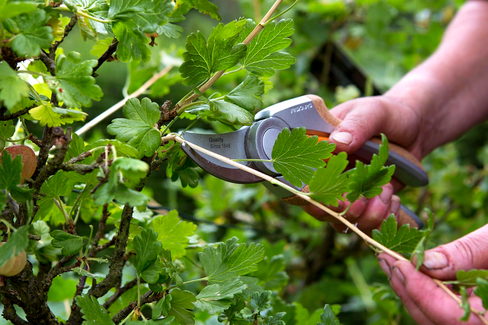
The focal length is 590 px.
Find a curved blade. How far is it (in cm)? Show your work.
Location: (224, 149)
Opposite edges: (182, 134), (262, 179)
Size in the image = √((262 - 182)² + (179 - 134)²) = 92 px
Physical size ≈ 7.3 cm
Depth = focal length · physical size / size in the image = 590 · 7.3 / 92 = 46.8 cm
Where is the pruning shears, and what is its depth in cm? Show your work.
Location: (265, 141)
Opposite edges: (183, 135), (421, 166)
Size in the image = √((421 - 183)² + (166 - 135)²) = 240 px
Physical size ≈ 20.3 cm
Depth = focal length · physical size / size in the image = 590 · 20.3 / 240 = 49.9 cm
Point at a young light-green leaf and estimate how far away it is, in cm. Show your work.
Location: (370, 175)
Opposite edges: (351, 202), (387, 140)
Size in the image = √((387 - 351)² + (202 - 140)²) = 72 px
Physical size ≈ 4.9 cm
Depth = focal length · physical size / size in the image = 590 · 4.9 / 72 = 40.2 cm
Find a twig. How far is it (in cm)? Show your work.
Location: (122, 101)
Opposite edges: (76, 133), (172, 66)
Size in the image = √((172 - 76)² + (133 - 66)²) = 117 px
Physical size ≈ 10.8 cm
Depth = focal length · physical size / size in the image = 590 · 10.8 / 117 = 54.5 cm
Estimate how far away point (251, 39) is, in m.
0.433
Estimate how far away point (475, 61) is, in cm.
79.9
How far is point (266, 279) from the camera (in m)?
0.559
